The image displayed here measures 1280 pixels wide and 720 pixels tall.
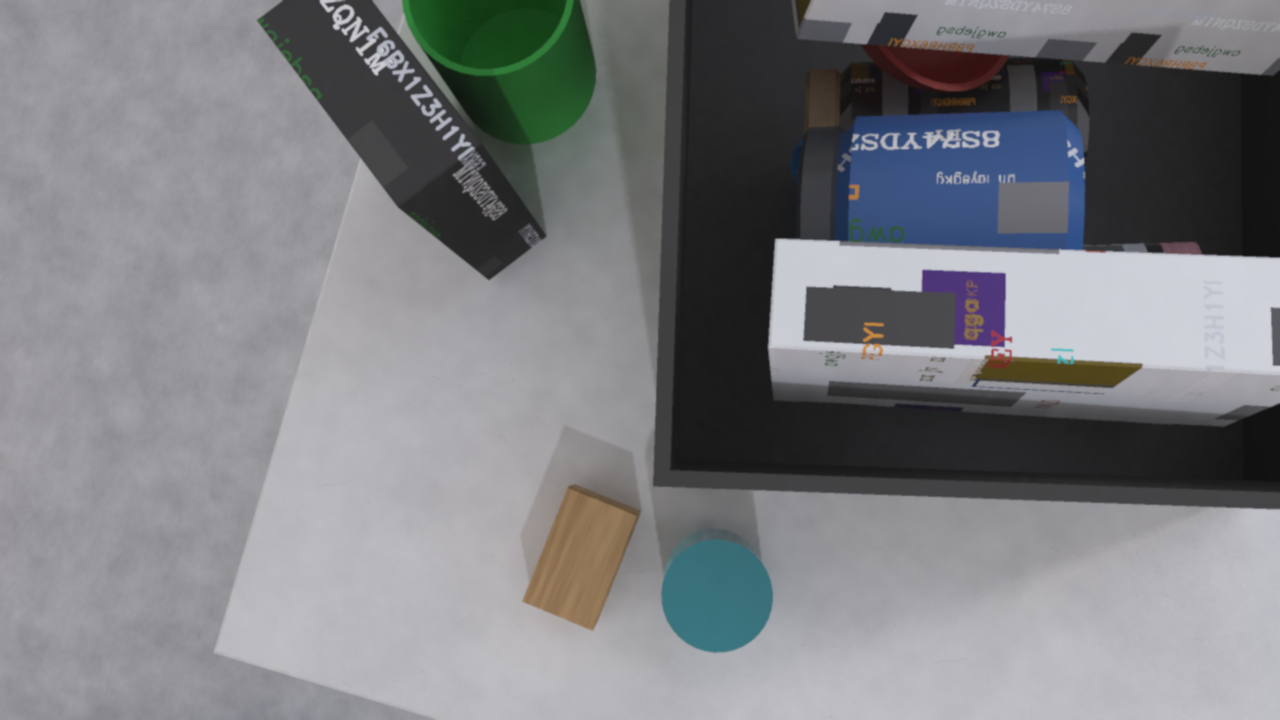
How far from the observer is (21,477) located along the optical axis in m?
1.481

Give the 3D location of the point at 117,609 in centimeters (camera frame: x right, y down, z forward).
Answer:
(-70.2, 33.5, 146.1)

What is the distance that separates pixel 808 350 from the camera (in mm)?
332

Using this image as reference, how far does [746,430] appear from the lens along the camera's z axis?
570mm

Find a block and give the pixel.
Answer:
(581, 556)

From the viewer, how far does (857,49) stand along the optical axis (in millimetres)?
582

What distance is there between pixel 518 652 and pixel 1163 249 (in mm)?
372

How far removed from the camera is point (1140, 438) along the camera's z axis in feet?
1.838

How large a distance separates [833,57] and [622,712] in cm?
36.4

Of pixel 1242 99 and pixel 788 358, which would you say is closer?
pixel 788 358

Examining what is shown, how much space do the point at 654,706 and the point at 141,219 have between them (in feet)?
4.017

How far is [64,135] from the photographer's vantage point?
59.63 inches

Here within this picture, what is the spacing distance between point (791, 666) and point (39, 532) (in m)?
1.277

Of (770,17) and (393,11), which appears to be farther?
(393,11)

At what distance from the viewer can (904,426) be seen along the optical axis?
22.29 inches

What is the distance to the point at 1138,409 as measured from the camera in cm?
37.4

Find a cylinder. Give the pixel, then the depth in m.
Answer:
(716,591), 0.503 m

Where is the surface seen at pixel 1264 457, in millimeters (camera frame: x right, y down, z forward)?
(308, 48, 536)

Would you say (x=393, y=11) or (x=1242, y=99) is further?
(x=393, y=11)
